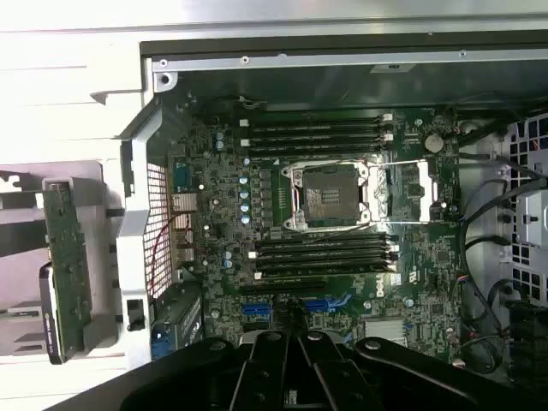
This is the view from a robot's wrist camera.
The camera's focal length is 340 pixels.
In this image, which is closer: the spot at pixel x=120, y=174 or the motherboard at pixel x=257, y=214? spot at pixel x=120, y=174
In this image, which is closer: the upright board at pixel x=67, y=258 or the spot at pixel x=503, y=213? upright board at pixel x=67, y=258
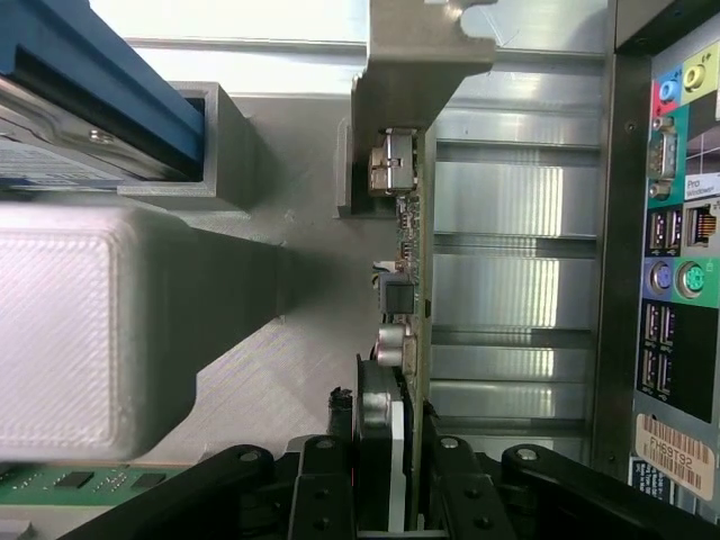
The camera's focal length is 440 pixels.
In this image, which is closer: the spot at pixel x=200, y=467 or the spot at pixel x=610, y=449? spot at pixel x=200, y=467
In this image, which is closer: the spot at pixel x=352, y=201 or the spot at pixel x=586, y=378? spot at pixel x=352, y=201
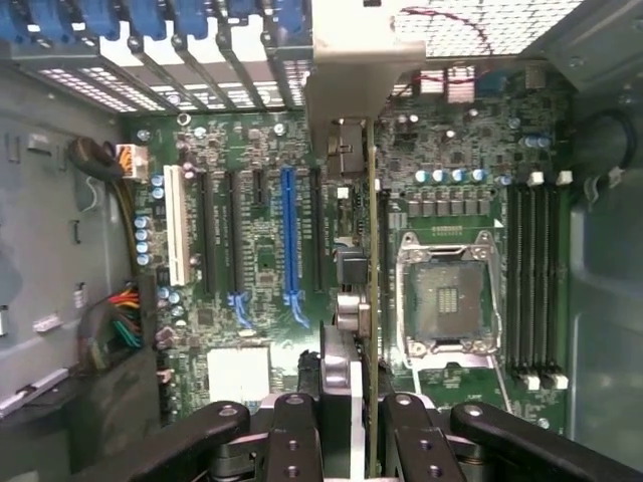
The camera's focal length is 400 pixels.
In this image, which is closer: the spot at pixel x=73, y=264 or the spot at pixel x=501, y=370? spot at pixel x=73, y=264
